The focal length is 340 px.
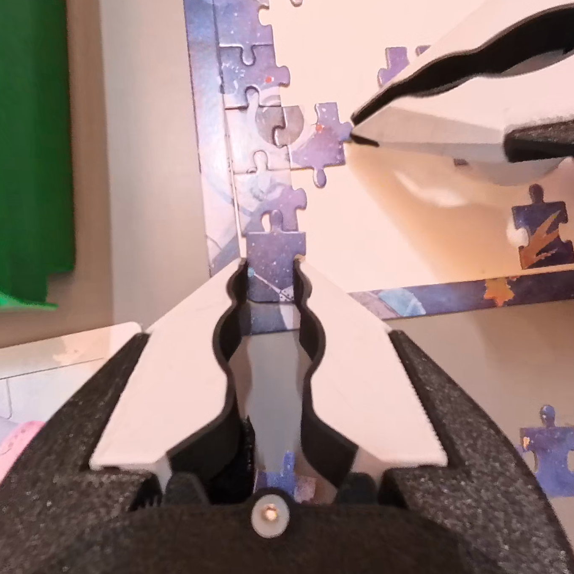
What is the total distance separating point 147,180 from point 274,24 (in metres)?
0.102

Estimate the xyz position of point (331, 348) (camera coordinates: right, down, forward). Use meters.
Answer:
(0.011, 0.016, 0.089)

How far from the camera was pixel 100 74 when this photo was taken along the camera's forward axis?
0.532 feet

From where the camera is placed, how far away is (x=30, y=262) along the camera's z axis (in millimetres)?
113

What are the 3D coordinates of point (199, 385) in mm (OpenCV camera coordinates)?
(-20, 23, 77)

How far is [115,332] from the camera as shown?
0.494 feet

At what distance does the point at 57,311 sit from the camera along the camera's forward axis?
0.491ft

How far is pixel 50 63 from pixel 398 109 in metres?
0.143

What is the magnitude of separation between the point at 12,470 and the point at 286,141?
15.9 cm

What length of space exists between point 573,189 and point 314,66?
0.145m

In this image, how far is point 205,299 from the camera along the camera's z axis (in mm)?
107

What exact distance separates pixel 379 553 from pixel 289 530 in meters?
0.013

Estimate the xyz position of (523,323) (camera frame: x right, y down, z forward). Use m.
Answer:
(0.115, 0.018, 0.171)

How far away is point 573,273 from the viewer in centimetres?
17.6

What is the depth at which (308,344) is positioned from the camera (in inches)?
4.33

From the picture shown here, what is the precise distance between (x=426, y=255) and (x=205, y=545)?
0.508 ft

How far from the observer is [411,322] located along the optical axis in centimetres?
16.5

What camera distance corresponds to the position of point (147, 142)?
0.161 meters
